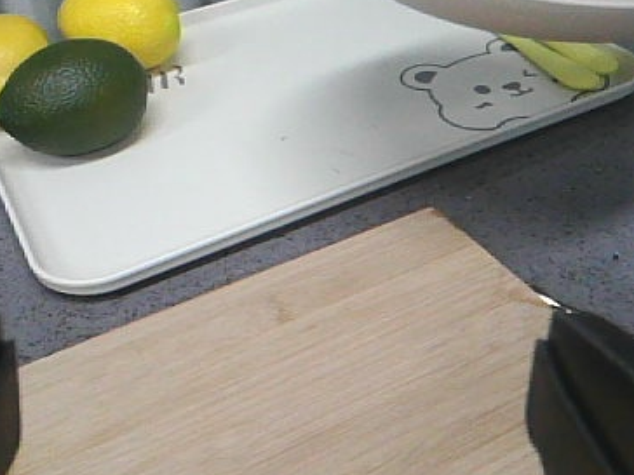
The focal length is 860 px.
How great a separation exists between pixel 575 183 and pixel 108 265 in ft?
0.802

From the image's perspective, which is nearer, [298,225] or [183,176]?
[298,225]

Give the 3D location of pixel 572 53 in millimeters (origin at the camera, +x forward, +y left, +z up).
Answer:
(555, -163, 119)

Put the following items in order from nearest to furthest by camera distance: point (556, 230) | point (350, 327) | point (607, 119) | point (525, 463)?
point (525, 463) < point (350, 327) < point (556, 230) < point (607, 119)

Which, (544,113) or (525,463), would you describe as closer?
(525,463)

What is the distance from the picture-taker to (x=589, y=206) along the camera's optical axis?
443mm

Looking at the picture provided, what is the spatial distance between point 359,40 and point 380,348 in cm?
31.1

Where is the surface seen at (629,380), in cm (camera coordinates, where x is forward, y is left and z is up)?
(9.5, -3.3, -1.5)

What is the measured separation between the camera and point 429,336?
1.163 feet

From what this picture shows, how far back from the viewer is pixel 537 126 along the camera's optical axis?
49.6 cm

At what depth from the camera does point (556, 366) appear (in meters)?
0.112

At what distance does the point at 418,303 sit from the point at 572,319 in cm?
25.9

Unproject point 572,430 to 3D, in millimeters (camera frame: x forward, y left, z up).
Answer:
(109, -31, -23)

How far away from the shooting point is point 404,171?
457 mm

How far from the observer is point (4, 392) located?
0.120 m

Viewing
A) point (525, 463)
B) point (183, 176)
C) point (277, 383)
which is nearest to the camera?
point (525, 463)

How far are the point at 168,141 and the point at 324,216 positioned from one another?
0.397 feet

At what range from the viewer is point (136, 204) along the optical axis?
1.503 ft

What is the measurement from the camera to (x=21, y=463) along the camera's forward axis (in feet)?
1.023

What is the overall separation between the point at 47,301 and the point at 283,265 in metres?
0.112

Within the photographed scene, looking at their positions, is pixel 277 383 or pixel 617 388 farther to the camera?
pixel 277 383

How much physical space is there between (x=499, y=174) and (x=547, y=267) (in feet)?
0.254

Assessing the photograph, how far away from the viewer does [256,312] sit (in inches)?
14.54
